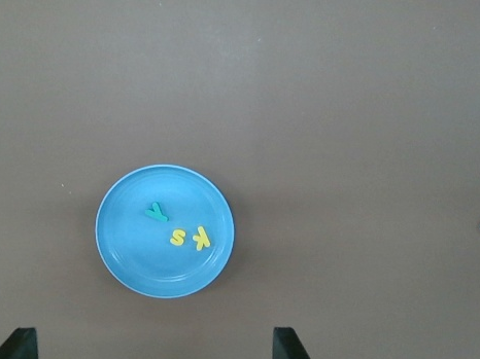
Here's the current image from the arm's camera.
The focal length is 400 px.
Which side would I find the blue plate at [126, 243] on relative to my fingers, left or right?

left

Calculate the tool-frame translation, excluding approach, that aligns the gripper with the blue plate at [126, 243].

7.2 cm to the left and 6.1 cm down

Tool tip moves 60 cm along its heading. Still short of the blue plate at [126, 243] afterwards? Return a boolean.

false

